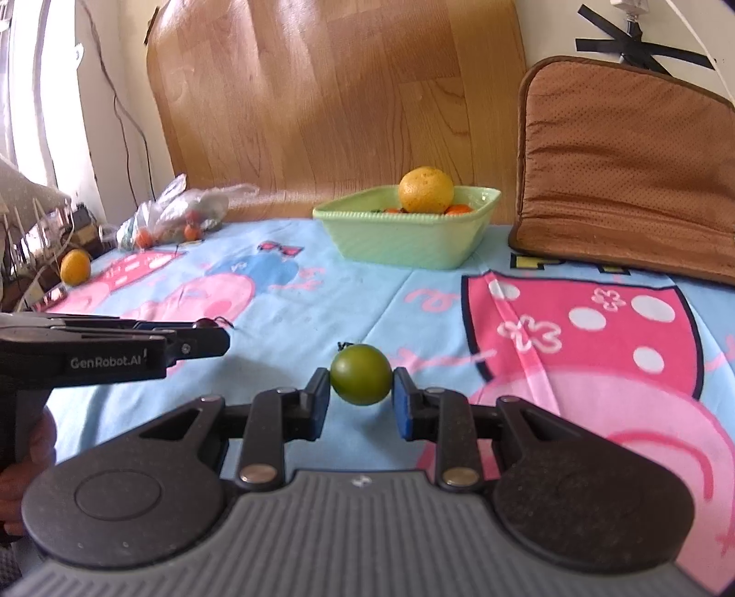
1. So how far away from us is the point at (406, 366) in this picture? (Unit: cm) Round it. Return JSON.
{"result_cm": 20}
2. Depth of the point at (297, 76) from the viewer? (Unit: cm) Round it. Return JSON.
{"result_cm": 47}
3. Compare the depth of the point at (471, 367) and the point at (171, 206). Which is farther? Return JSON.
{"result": "point at (171, 206)"}
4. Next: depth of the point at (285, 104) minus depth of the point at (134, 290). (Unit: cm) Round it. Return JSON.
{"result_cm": 13}
